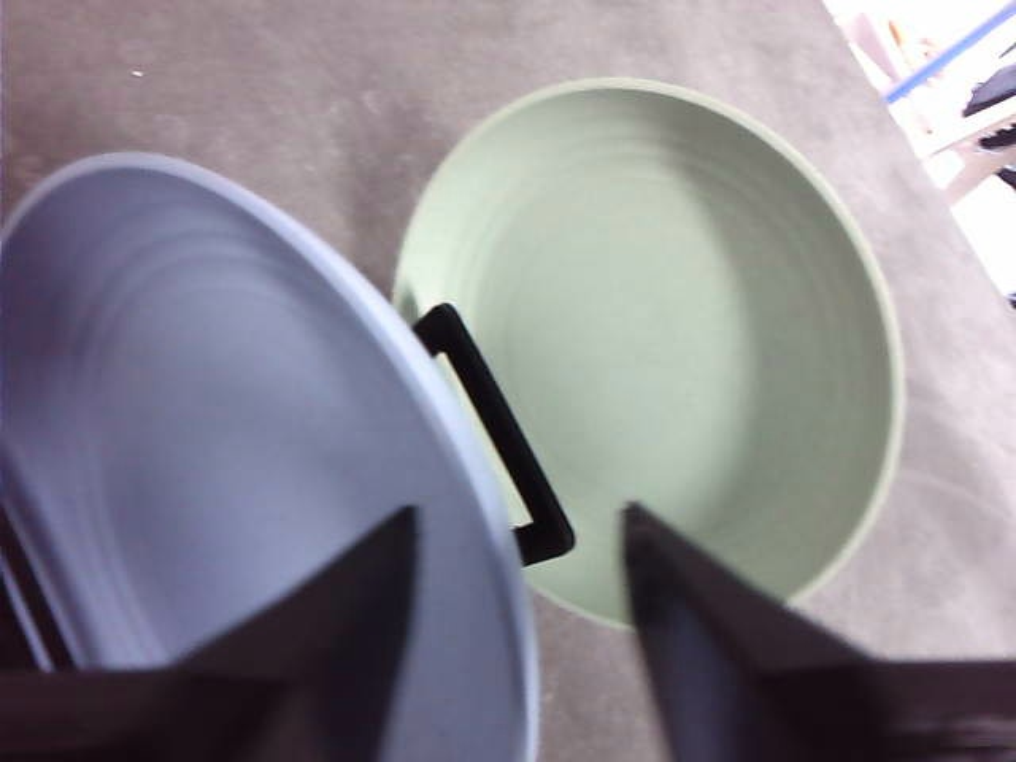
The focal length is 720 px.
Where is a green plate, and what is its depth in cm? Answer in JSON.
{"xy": [664, 286], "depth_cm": 26.9}
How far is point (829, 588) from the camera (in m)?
0.429
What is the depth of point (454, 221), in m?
0.287
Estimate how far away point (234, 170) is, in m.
0.333
